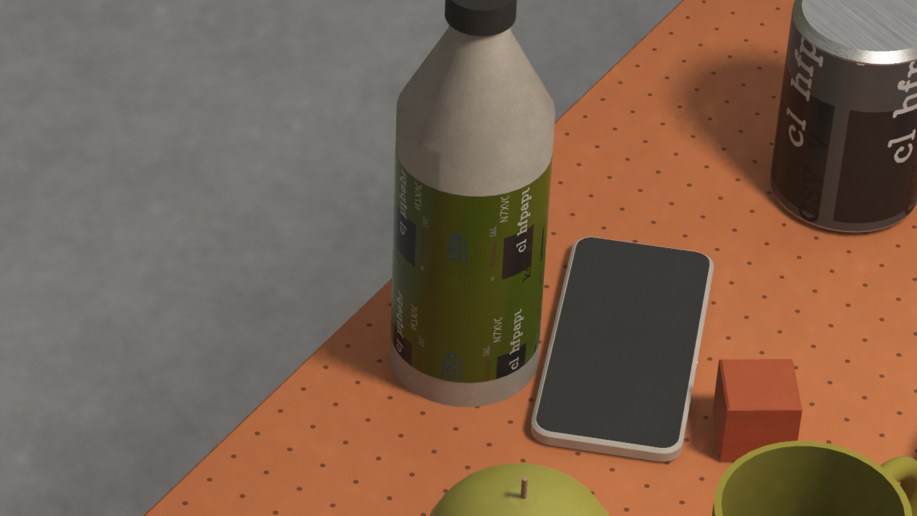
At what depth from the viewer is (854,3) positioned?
53.88 inches

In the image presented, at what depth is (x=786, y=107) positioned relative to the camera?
1.390 m

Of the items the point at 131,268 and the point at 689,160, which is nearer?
the point at 689,160

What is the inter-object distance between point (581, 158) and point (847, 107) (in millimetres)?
153

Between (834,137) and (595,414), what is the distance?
189 millimetres

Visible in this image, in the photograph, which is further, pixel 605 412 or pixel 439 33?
pixel 439 33

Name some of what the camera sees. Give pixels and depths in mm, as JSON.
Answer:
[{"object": "bottle", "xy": [471, 213], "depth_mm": 1234}]

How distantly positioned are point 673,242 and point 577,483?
0.252 meters

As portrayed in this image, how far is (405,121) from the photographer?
122.9 centimetres

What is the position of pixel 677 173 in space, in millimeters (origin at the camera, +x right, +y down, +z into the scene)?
(109, -42, 1443)

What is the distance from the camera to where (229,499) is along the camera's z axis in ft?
4.126

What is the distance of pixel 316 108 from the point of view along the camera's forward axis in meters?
2.802

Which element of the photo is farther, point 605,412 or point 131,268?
point 131,268

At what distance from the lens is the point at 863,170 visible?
1381 mm

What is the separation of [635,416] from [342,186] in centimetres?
143.6

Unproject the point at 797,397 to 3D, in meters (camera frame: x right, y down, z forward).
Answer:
(0.149, 0.061, 1.271)

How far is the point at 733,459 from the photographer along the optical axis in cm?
128.4

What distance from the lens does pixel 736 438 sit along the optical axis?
1.276 meters
